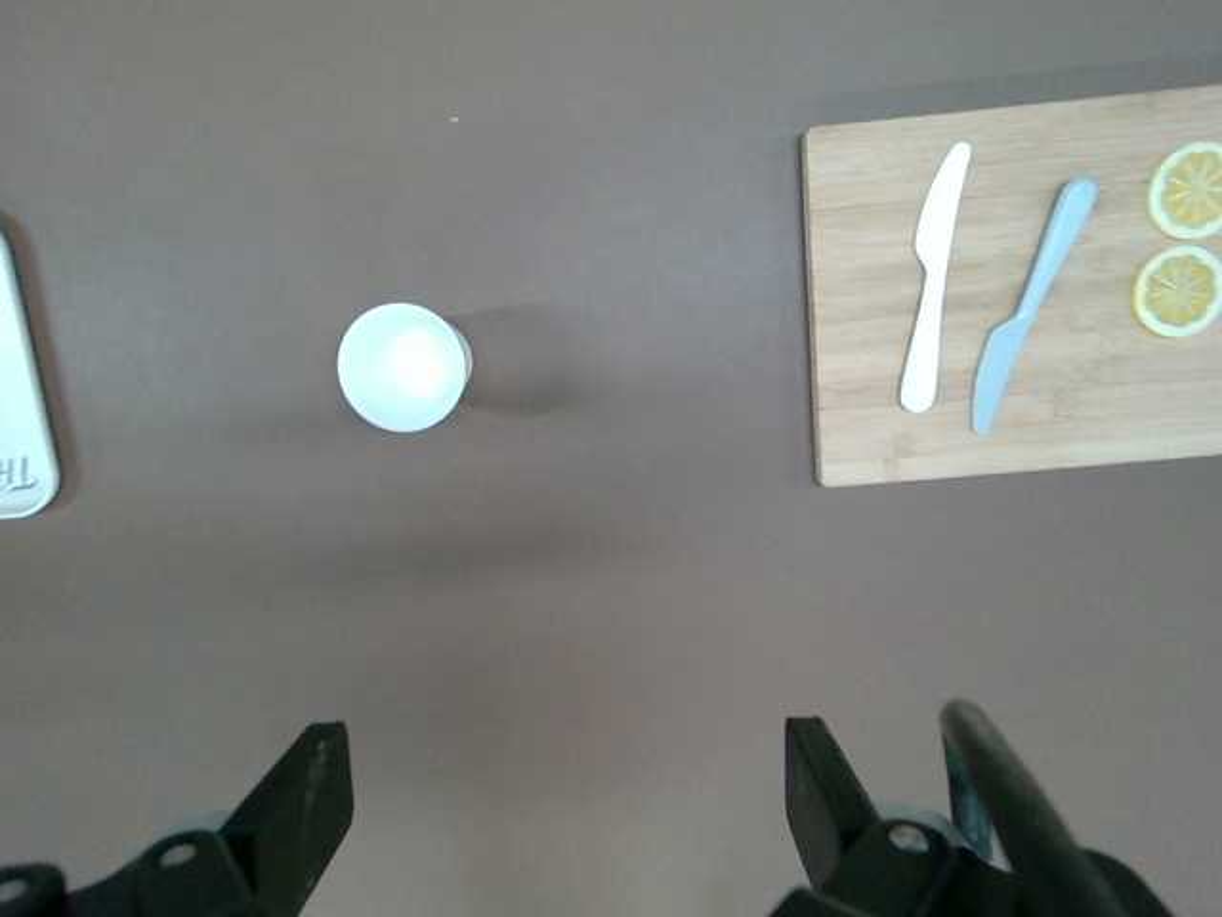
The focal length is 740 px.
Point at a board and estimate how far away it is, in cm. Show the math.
Position in the image: (1011, 287)
Edge pixels: (1004, 108), (1034, 470)
Size in the image = sqrt((1034 - 1004)^2 + (470 - 108)^2) = 363 px
Actual size ≈ 24.3 cm
Distance from the camera = focal length * actual size / size in the image = 740 * 24.3 / 363 = 49.5 cm
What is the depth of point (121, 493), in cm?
54.7
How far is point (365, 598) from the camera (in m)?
0.557
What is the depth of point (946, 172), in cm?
48.0
